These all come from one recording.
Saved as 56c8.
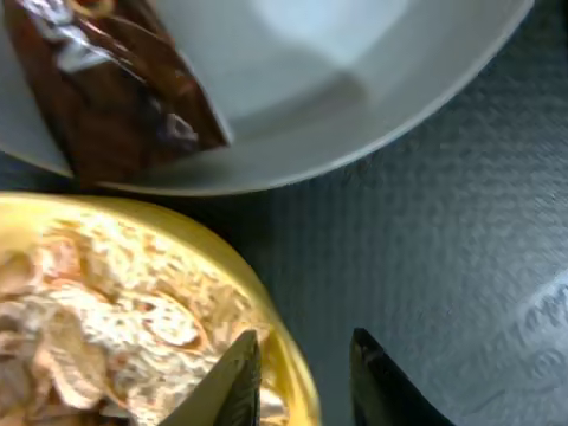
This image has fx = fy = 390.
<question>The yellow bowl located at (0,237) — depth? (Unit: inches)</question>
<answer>Close to 4.2 in.</answer>
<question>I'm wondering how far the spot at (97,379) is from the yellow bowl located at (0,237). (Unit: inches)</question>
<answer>They're about 1.9 in apart.</answer>
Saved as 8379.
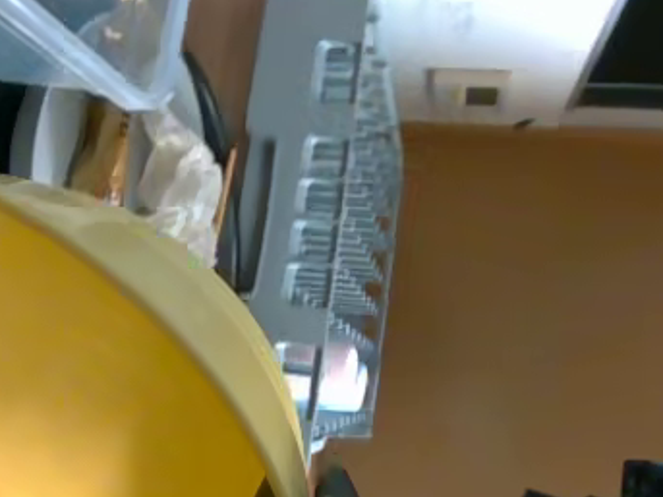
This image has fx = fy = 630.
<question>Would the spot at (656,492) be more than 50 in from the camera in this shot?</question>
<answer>no</answer>
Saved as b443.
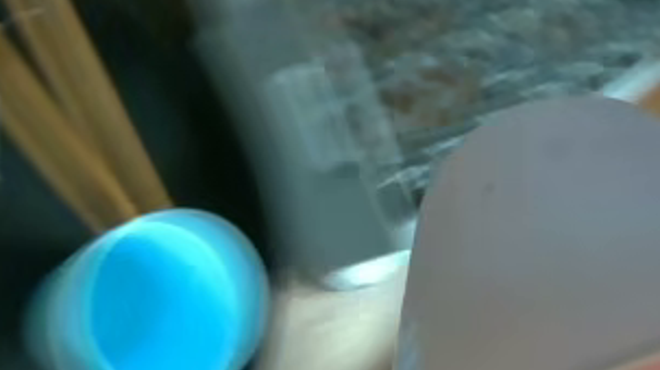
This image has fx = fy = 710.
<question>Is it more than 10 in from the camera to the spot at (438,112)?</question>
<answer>yes</answer>
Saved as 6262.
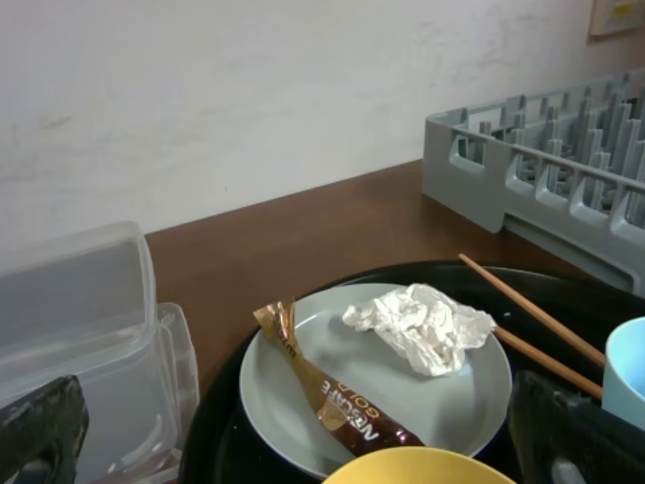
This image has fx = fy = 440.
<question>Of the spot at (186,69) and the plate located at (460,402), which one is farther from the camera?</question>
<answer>Probably the spot at (186,69).</answer>
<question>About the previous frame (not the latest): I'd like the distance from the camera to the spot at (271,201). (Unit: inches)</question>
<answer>Depth: 16.6 in.</answer>
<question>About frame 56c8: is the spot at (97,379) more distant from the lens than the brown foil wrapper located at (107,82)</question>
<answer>yes</answer>
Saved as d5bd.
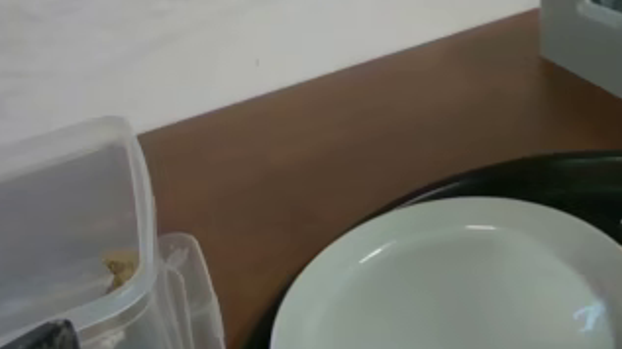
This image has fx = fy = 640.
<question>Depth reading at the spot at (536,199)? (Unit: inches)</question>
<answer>It's roughly 15.7 in from the lens.</answer>
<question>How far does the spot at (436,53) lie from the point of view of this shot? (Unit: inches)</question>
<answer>25.6 in, roughly.</answer>
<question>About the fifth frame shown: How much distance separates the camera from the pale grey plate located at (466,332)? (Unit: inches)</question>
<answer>12.8 in from the camera.</answer>
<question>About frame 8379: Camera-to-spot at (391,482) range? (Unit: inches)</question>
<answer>Depth: 44.0 in.</answer>
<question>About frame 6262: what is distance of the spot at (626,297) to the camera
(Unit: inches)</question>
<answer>Somewhere near 13.6 in.</answer>
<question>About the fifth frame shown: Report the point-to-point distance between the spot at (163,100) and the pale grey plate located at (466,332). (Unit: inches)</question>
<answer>They're about 15.7 in apart.</answer>
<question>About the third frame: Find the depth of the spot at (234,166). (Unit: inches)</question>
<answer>Close to 16.3 in.</answer>
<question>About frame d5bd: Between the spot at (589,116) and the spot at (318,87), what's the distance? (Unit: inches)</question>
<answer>My estimate is 10.5 in.</answer>
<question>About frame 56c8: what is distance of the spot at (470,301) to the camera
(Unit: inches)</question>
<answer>5.2 in or so.</answer>
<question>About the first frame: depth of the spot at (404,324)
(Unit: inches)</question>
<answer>5.3 in or so.</answer>
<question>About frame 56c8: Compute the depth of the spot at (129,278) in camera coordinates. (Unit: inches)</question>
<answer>Estimated at 4.5 in.</answer>
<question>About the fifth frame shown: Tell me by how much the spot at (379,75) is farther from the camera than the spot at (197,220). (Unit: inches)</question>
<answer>Close to 6.0 in.</answer>
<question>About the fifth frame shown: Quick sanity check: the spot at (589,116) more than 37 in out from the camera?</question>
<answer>no</answer>
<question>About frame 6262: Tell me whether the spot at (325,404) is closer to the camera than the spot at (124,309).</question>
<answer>yes</answer>
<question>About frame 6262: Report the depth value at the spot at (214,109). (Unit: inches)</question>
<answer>It's about 22.6 in away.</answer>
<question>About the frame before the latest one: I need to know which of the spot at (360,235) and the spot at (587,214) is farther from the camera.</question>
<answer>The spot at (360,235) is more distant.</answer>
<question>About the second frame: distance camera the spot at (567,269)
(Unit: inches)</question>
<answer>It's roughly 44.5 in from the lens.</answer>
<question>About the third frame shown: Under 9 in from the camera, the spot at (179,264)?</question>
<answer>no</answer>
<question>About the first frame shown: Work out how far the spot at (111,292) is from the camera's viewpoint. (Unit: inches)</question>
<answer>About 4.5 in from the camera.</answer>
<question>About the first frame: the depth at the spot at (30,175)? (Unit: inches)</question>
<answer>I'd say 4.8 in.</answer>
